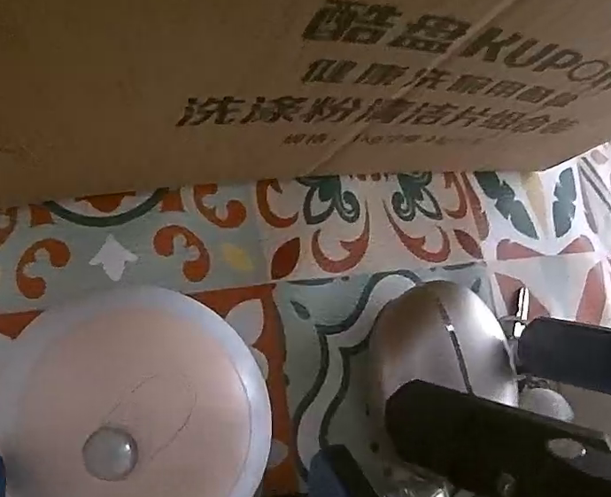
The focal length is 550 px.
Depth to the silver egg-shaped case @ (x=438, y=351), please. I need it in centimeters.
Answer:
Depth: 15.6 cm.
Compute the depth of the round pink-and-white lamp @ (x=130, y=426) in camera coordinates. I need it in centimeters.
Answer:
Somewhere near 10.9 cm.
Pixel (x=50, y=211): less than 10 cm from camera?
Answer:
no
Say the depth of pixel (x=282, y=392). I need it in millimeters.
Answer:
Depth: 161 mm.
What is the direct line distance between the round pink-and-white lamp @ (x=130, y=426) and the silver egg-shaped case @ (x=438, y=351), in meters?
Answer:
approx 0.091 m
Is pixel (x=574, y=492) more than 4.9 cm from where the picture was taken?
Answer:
yes
